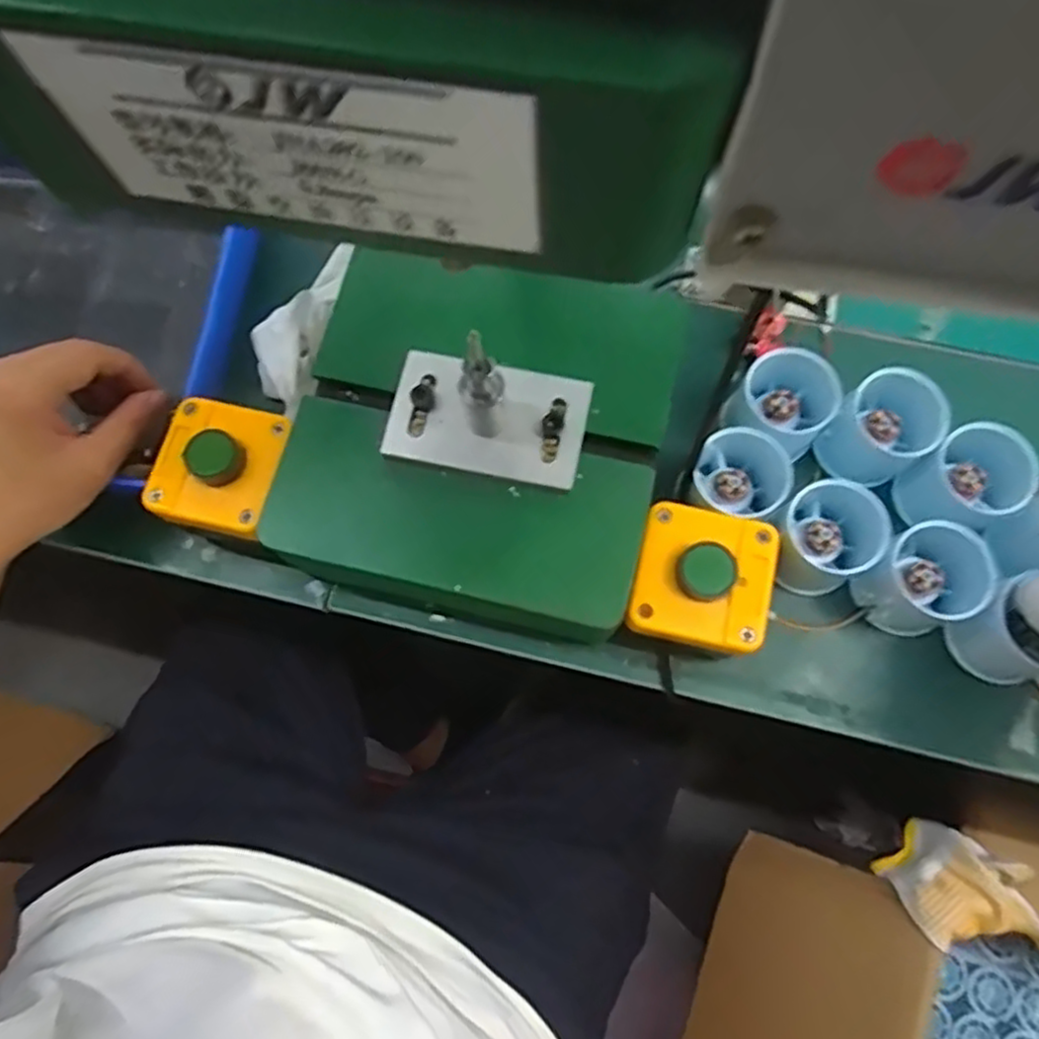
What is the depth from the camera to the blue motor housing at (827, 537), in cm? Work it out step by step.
Opposite edges: (826, 478), (826, 595)
Real size parallel to the image plane ≈ 6.5 cm
Size in pixels = 595 - 478 = 117 px
Focal length ≈ 740 px
Distance = focal length * real size / size in pixels = 740 * 6.5 / 117 = 41.1 cm
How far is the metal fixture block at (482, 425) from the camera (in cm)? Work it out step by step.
Opposite edges: (393, 399), (584, 438)
Real size parallel to the image plane ≈ 9.4 cm
Size in pixels = sqrt((584 - 393)^2 + (438 - 399)^2) = 195 px
Distance = focal length * real size / size in pixels = 740 * 9.4 / 195 = 35.7 cm
